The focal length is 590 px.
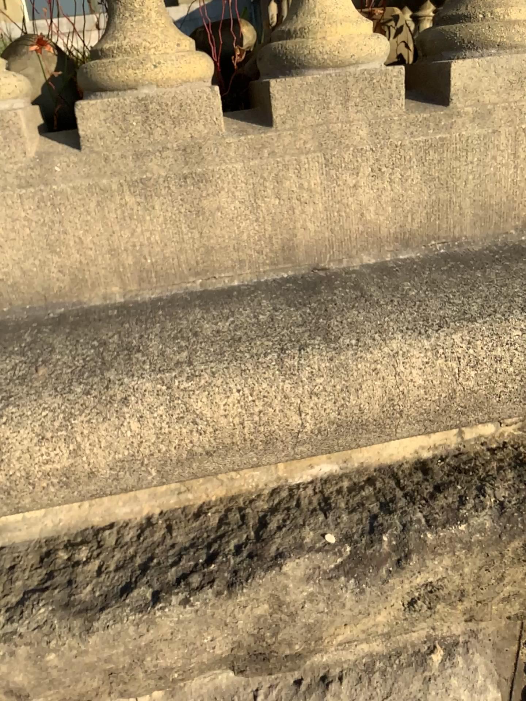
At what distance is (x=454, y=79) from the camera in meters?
0.83

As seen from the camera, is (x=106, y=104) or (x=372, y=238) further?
(x=372, y=238)

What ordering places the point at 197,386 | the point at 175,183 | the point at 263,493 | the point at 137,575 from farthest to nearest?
the point at 263,493 → the point at 175,183 → the point at 137,575 → the point at 197,386

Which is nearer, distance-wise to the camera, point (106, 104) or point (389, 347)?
point (389, 347)

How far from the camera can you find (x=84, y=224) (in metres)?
0.78

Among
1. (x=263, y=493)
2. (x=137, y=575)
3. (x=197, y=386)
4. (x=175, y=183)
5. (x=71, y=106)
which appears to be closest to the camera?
(x=197, y=386)

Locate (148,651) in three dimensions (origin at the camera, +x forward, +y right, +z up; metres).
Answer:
(0.74, -0.14, -0.39)

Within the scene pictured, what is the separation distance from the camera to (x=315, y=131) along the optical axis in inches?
31.8

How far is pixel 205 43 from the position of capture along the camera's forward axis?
988 mm

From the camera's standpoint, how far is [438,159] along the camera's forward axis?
84cm

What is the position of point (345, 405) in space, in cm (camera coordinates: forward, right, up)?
(67, 10, -7)

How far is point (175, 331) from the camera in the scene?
0.75 meters

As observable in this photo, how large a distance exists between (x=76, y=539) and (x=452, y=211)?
71 cm

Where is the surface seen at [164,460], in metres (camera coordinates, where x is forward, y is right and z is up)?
(0.66, -0.11, -0.13)

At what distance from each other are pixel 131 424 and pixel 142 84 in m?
0.44

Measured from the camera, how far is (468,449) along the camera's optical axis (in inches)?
34.9

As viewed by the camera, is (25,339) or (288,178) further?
(288,178)

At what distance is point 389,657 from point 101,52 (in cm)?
109

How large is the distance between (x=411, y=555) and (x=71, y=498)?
437 mm

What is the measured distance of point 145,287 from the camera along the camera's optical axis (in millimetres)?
839

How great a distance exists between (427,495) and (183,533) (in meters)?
0.34

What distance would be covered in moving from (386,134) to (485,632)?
2.94ft

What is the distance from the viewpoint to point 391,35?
107 cm
